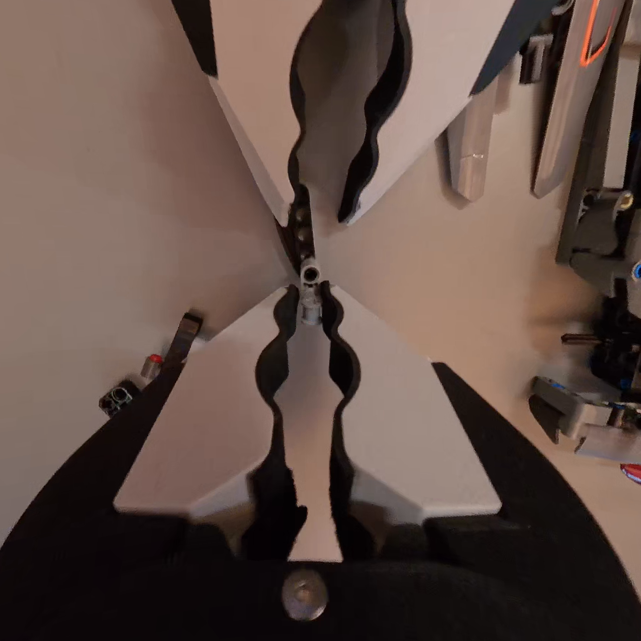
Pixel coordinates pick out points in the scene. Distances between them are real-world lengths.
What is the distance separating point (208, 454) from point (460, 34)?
4.27 inches

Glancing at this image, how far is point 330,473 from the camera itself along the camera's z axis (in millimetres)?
184

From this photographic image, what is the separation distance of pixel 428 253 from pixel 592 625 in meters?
0.139

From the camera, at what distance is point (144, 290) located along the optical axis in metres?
0.169

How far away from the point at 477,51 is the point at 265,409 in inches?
3.89

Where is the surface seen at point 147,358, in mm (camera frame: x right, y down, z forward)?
(-75, 16, 164)

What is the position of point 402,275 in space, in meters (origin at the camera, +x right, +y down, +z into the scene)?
(0.036, -0.020, 0.174)

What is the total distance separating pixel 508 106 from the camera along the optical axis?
15.8cm

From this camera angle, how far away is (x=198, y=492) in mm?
64

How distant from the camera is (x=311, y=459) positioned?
0.195m

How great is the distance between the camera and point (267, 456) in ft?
0.232

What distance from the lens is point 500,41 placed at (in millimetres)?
95

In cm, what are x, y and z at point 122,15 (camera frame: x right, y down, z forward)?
(-7.3, -11.2, 14.3)

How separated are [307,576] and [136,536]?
0.027 meters

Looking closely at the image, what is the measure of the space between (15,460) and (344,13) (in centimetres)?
24.6

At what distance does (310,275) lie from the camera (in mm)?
150

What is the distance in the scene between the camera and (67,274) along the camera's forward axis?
0.165 metres
